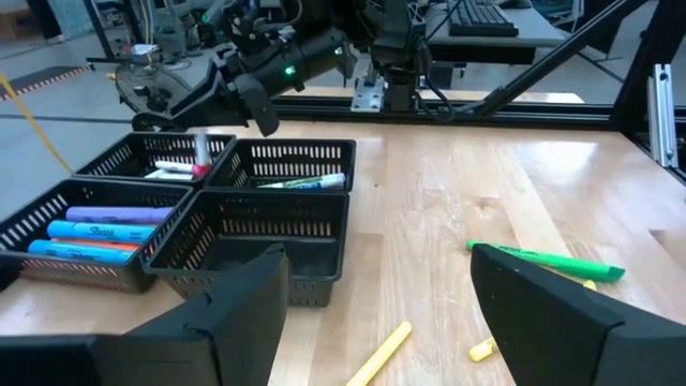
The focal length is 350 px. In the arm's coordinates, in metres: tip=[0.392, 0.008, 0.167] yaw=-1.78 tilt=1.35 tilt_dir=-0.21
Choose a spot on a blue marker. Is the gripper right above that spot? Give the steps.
Blue marker: pixel (94, 228)
Spot straight below the gripper: below the picture
Error right in the picture ≈ -0.256 m
Error up in the picture ≈ 0.182 m
Picture right, in the arm's axes = (cos(yaw), sin(yaw)) = (cos(-1.78), sin(-1.78)) = (-0.208, -0.978)
Picture up, in the arm's axes = (-sin(yaw), cos(yaw)) = (0.978, -0.208)
Move = error right × picture right + error up × picture up = -0.256 × (-0.208, -0.978) + 0.182 × (0.978, -0.208) = (0.231, 0.213) m
New position = tip + move = (0.392, 0.008) + (0.231, 0.213) = (0.623, 0.221) m
Distance to move = √(0.231² + 0.213²) = 0.314 m
Lined up (within 0.02 m)? 0.314 ≥ 0.02, so no
